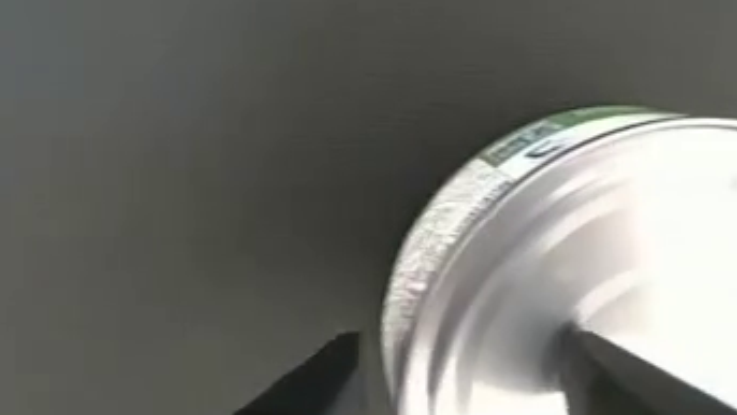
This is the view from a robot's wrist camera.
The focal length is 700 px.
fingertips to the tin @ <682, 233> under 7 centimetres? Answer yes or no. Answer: Yes.
